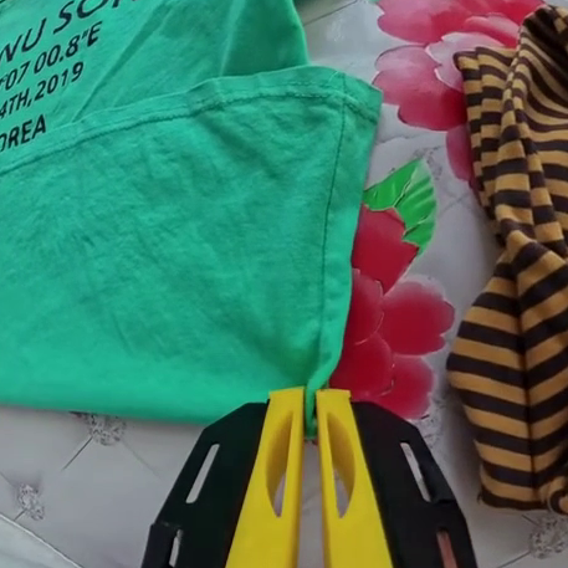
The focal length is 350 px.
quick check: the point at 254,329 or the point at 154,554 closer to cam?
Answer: point at 154,554
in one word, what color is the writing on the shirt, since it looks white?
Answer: black
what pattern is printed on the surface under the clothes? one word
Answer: flowers
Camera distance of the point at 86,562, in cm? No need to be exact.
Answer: 18
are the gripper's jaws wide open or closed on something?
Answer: closed on the fabric's edge
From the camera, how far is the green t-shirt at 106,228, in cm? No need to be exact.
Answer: 20
